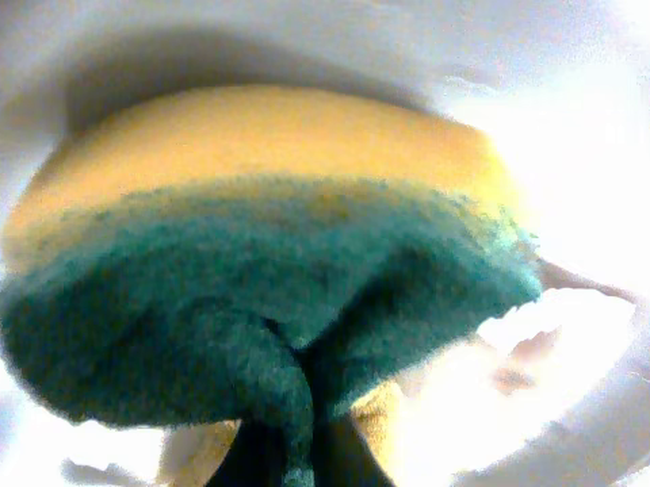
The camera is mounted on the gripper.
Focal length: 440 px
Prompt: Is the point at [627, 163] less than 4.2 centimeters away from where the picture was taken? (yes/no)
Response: No

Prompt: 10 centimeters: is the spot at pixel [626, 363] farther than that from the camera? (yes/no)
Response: Yes

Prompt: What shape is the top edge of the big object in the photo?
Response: It is a smooth, rounded arch.

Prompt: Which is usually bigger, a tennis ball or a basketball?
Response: A basketball

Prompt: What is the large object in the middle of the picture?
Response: A soft, fuzzy two-coloured item, pinched at the bottom

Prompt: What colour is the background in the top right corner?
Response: White

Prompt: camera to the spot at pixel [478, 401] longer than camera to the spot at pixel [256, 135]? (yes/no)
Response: Yes

